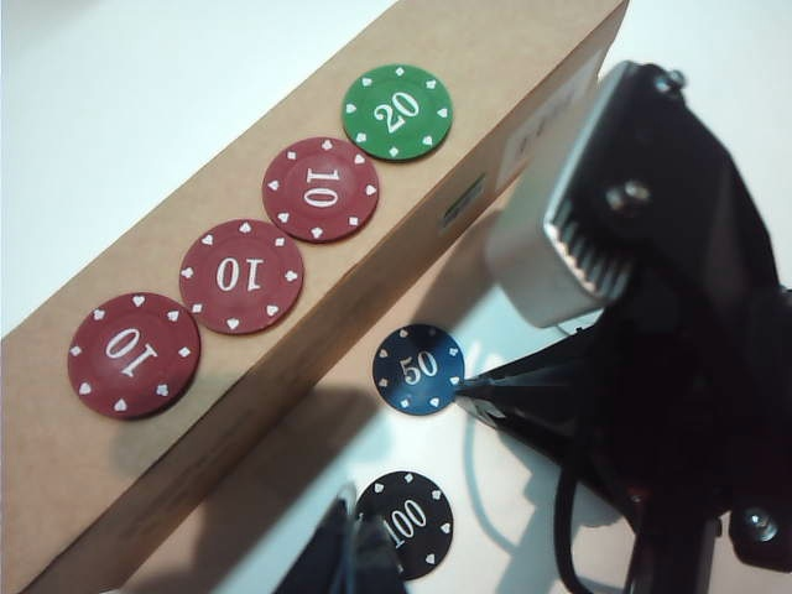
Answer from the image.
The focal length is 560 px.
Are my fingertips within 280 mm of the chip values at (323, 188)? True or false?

True

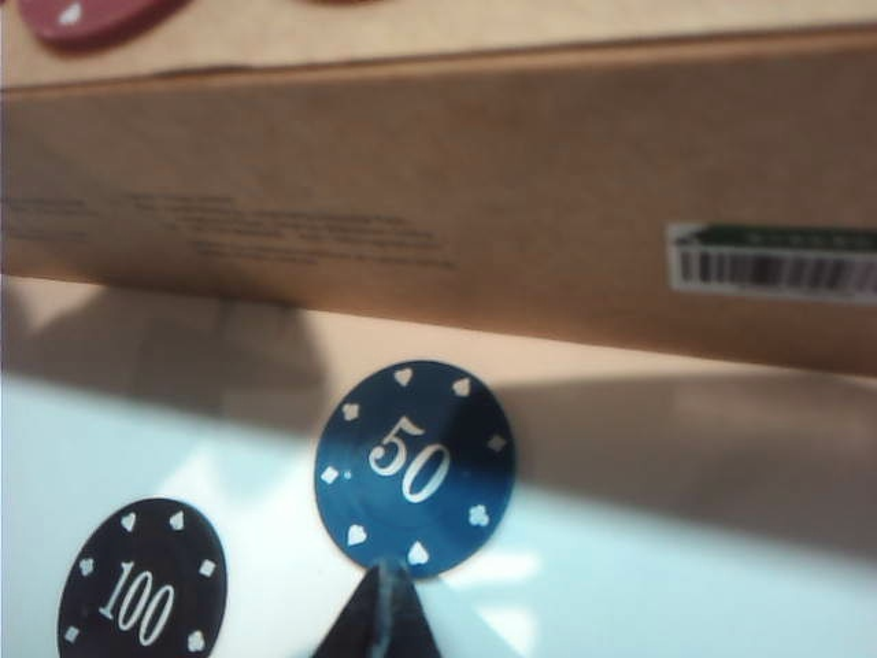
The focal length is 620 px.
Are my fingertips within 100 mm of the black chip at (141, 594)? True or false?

True

